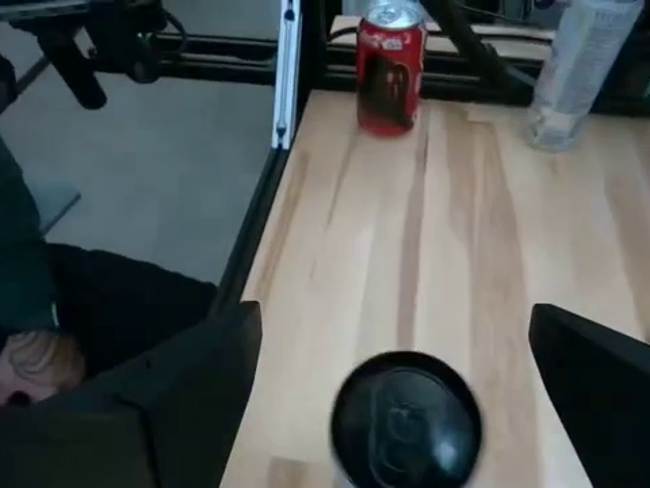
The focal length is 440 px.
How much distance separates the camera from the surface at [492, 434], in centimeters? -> 29.0 cm
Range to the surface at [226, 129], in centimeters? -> 160.1 cm
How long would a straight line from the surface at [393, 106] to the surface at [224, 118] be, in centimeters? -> 130.4 cm
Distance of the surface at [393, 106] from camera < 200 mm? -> no
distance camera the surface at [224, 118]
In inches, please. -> 64.5 in
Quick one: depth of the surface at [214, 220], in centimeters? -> 135.0 cm
